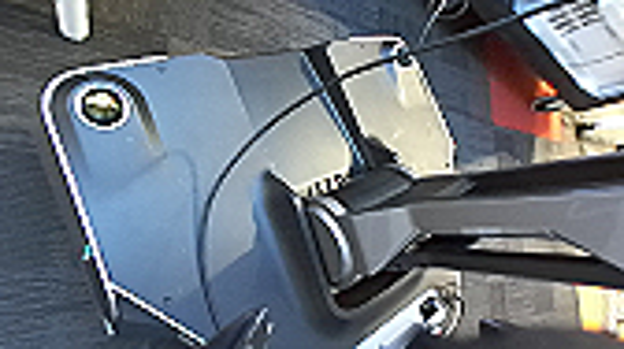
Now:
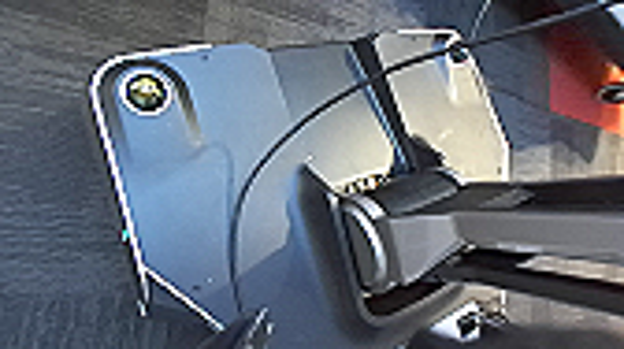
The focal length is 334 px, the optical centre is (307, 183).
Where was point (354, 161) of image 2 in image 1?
[315, 164]
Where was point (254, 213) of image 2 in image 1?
[221, 220]
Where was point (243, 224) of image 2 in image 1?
[211, 232]
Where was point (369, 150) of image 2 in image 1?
[328, 152]
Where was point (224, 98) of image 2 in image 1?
[184, 109]
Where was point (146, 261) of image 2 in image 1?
[113, 279]
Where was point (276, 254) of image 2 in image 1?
[244, 258]
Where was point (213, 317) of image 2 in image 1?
[187, 328]
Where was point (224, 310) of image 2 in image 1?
[197, 318]
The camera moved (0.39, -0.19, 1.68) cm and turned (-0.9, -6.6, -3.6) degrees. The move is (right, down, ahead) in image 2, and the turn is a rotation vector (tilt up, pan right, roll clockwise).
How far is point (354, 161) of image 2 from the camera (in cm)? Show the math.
Match in image 1: (315, 164)
Lens distortion: small
Corrected for the turn = (315, 164) rotated by (0.9, 6.6, 3.6) degrees = (355, 160)
Shift in x = 355 - 354 = 1 px, too small to triangulate
Depth: about 52.5 cm
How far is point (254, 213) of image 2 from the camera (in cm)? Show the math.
Match in image 1: (221, 220)
Lens distortion: small
Corrected for the turn = (221, 220) rotated by (0.9, 6.6, 3.6) degrees = (259, 210)
Shift in x = 259 - 254 = 5 px, too small to triangulate
Depth: about 42.2 cm
